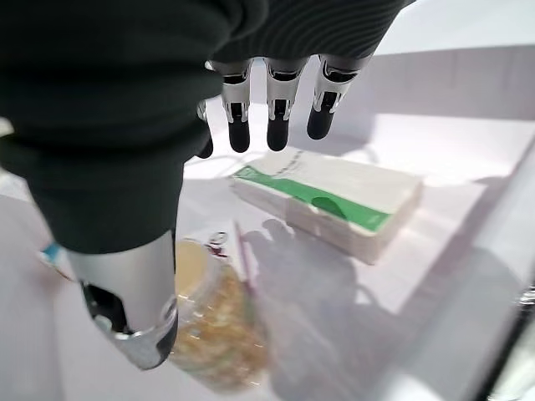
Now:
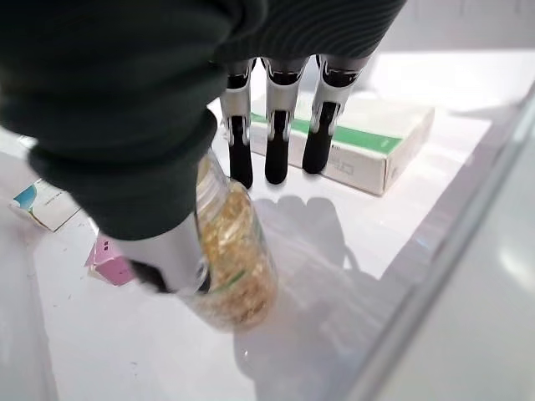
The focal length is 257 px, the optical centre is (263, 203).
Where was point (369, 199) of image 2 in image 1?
[361, 267]
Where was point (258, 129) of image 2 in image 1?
[260, 190]
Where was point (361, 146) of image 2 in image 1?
[352, 217]
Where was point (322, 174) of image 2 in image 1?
[315, 235]
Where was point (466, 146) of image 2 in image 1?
[456, 215]
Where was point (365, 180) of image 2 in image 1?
[357, 248]
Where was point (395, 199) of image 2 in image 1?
[386, 269]
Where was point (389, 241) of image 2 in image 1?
[378, 316]
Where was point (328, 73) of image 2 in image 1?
on the gripper
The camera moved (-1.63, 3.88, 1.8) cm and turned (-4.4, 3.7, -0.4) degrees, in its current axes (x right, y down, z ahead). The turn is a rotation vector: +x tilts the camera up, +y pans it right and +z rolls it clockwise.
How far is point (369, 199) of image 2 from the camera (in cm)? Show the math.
In image 1: (361, 267)
Lens distortion: small
With the camera's turn undone = (361, 267) rotated by (4.4, -3.7, 0.4) degrees = (341, 246)
Disparity in y = 246 - 199 = 47 px
Pixels from centre = 246 - 203 = 43 px
Depth = (focal length × move down - pixels from centre × move ahead) / disparity = (257 × 3.88 - 43 × 1.8) / 47 = (997.16 - 77.4) / 47 = 919.76 / 47 = 19.6 cm
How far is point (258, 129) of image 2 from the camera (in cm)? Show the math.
In image 1: (260, 190)
Lens distortion: small
With the camera's turn undone = (260, 190) rotated by (4.4, -3.7, 0.4) degrees = (243, 170)
Disparity in y = 170 - 129 = 41 px
Pixels from centre = 170 - 203 = -33 px
Depth = (focal length × move down - pixels from centre × move ahead) / disparity = (257 × 3.88 - (-33) × 1.8) / 41 = (997.16 - (-59.4)) / 41 = 1056.56 / 41 = 25.8 cm
